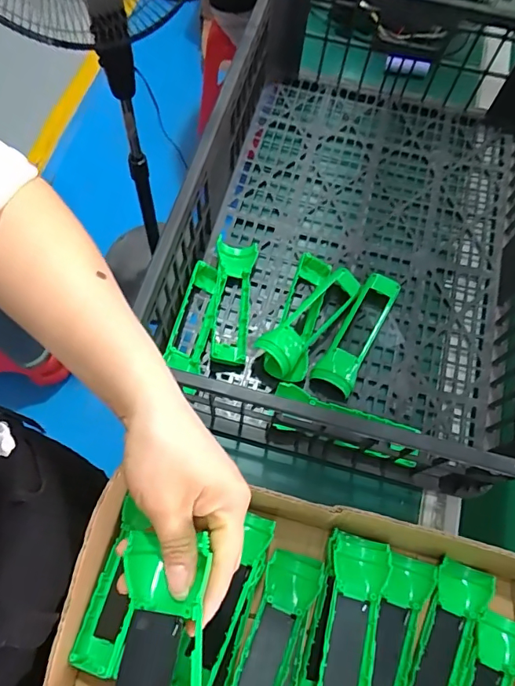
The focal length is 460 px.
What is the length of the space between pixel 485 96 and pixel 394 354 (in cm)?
41.5

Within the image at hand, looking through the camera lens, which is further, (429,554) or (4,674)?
(429,554)

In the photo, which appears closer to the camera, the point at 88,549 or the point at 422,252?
the point at 88,549

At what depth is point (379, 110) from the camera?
2.340ft

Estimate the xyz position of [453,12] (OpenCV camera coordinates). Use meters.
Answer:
(0.243, -0.409, 0.633)

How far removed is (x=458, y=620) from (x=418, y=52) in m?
0.739

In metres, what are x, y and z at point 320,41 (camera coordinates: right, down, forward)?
(0.088, -0.430, 0.713)

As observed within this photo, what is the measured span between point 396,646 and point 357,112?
684 millimetres

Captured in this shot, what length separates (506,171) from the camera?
2.233 ft

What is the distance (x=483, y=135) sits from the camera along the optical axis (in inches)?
27.89

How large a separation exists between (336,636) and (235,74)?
60.4cm

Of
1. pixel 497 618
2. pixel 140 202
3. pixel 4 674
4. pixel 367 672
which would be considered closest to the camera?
pixel 4 674

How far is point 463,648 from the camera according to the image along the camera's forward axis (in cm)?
41.1

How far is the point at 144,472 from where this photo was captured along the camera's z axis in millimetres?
243

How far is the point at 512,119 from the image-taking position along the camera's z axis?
0.702m

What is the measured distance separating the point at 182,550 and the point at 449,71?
0.729m

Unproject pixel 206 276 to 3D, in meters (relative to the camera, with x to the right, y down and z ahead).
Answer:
(-0.066, -0.079, 0.577)

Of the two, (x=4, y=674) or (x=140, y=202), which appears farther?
(x=140, y=202)

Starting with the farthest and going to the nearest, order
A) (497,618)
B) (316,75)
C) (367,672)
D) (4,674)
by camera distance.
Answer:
(316,75) > (497,618) > (367,672) > (4,674)

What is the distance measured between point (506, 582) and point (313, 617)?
0.200 m

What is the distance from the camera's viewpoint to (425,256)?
2.039ft

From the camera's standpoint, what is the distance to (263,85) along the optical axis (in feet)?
2.407

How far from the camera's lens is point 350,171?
0.676m
